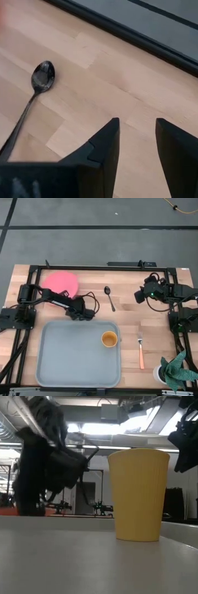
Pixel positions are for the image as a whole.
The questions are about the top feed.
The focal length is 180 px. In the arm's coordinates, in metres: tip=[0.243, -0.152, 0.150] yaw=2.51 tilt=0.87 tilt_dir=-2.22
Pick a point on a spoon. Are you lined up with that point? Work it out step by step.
Spoon: at (43, 77)
Where the gripper would land, going straight down: (127, 169)
Offset right in the picture ≈ -0.137 m
Offset up in the picture ≈ 0.139 m
Picture right, in the arm's axes = (cos(yaw), sin(yaw)) = (cos(2.51), sin(2.51)) = (-0.807, 0.590)
Picture up, in the arm's axes = (-sin(yaw), cos(yaw)) = (-0.590, -0.807)
Move = offset right * picture right + offset up * picture up = -0.137 * (-0.807, 0.590) + 0.139 * (-0.590, -0.807) = (0.029, -0.193) m
Goal = tip + move = (0.243, -0.152) + (0.029, -0.193) = (0.272, -0.345) m
Distance to move = sqrt(0.029^2 + (-0.193)^2) = 0.195 m
Lined up (within 0.02 m)? 0.195 >= 0.02, so no
